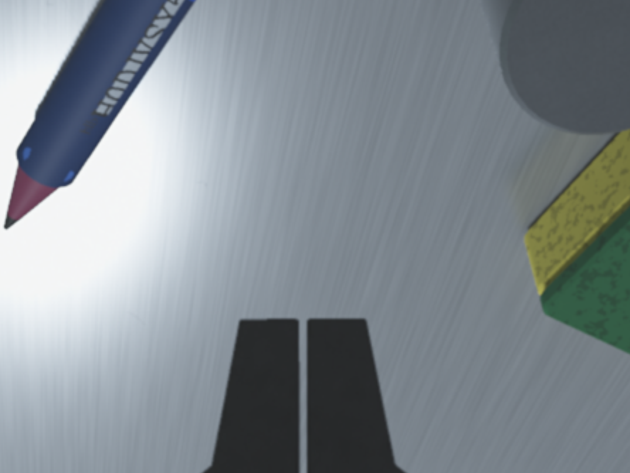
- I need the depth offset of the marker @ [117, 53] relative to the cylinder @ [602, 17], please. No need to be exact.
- 31 millimetres
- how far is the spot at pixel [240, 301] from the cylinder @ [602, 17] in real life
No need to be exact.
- 137 millimetres
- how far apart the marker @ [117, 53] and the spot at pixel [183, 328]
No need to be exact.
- 102 millimetres
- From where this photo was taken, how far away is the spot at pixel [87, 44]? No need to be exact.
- 189 millimetres
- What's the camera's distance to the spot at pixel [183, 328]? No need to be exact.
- 262 millimetres
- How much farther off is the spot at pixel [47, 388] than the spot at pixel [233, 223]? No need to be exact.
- 45 millimetres
